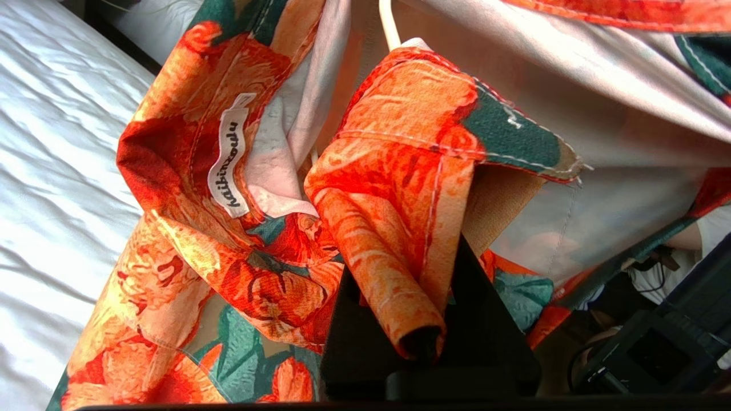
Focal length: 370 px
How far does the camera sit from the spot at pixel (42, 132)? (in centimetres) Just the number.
49
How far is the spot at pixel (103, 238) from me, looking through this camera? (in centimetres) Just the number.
41
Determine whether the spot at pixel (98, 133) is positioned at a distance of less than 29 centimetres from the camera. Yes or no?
no
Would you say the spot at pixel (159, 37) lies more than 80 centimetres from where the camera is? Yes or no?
yes
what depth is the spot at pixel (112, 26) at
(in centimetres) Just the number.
145
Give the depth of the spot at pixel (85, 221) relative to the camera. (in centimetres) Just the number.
42
